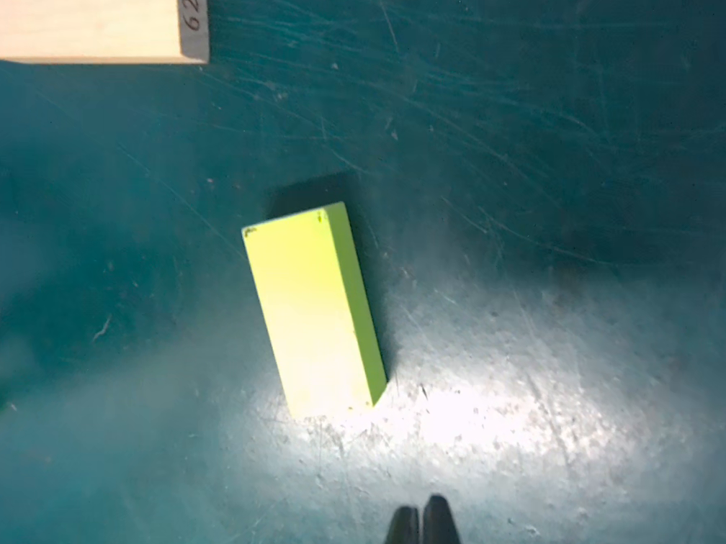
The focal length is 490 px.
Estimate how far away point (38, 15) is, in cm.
15.4
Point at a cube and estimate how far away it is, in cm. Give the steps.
Pixel: (300, 249)
Edges: (292, 215), (340, 412)
Size in the image = √((340 − 292)² + (412 − 215)²) = 203 px
Actual size ≈ 6.0 cm
Distance from the camera = focal length × actual size / size in the image = 490 × 6.0 / 203 = 14.5 cm
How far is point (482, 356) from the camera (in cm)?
15.5
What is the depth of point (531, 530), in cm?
16.1
